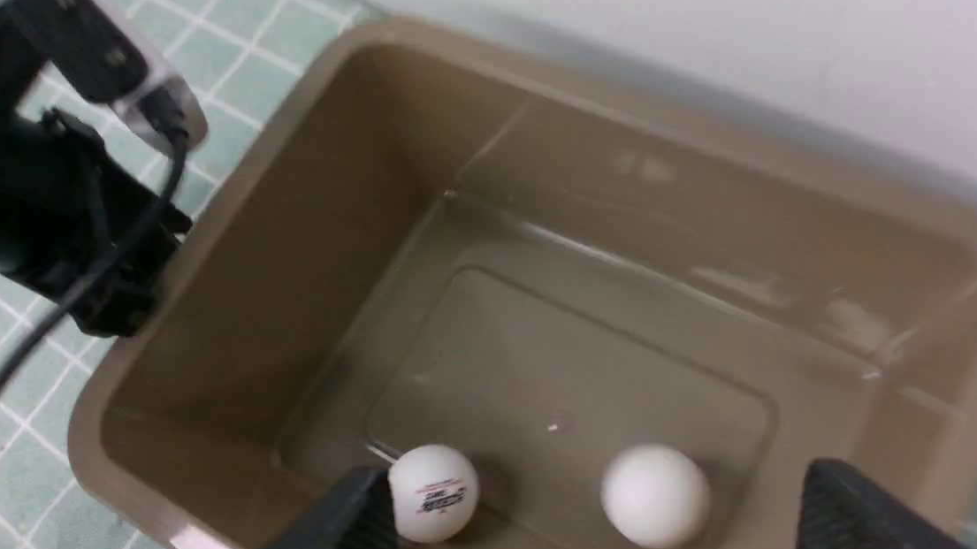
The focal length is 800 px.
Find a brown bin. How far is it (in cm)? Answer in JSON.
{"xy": [520, 268], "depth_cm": 40.3}
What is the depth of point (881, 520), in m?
0.094
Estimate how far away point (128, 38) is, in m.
0.294
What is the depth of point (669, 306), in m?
0.383
